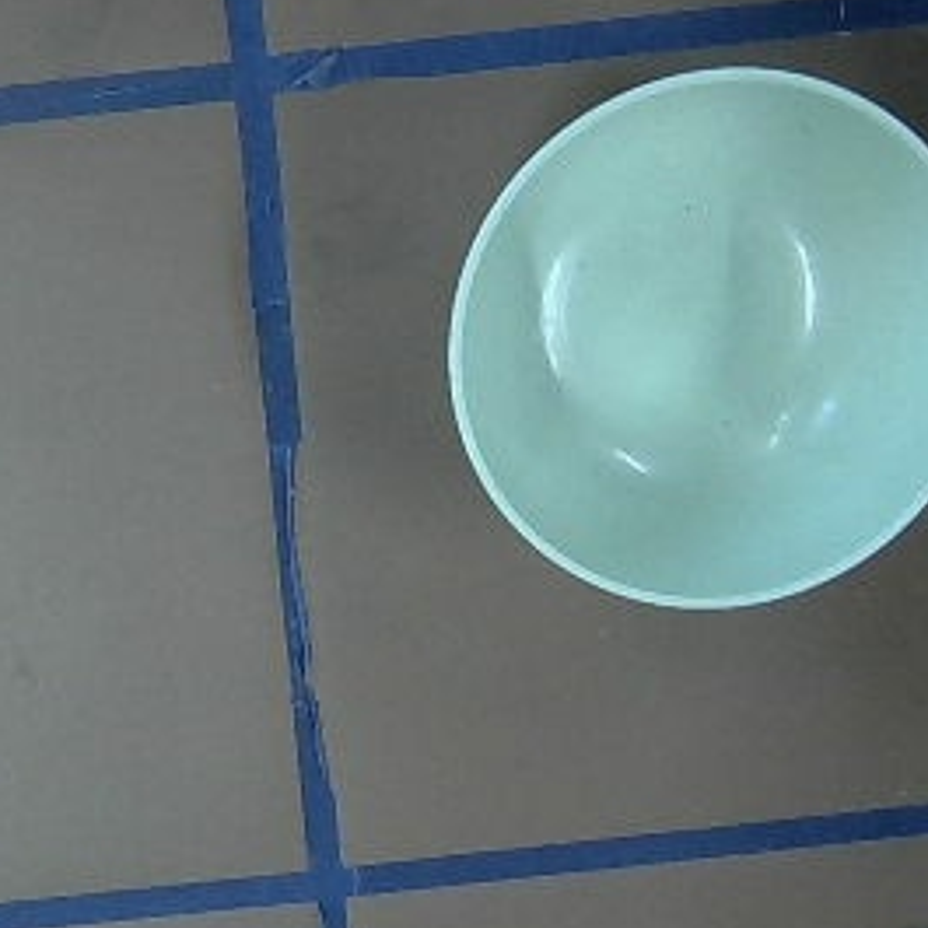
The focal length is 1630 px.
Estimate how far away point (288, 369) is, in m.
0.454
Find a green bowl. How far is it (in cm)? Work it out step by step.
Pixel: (726, 295)
Edge pixels: (721, 71), (721, 607)
Apparent size = 607 - 71 = 536 px
True size ≈ 13.6 cm
Depth = focal length * true size / apparent size = 1630 * 13.6 / 536 = 41.4 cm
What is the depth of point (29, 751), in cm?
47.7
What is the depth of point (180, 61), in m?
0.435
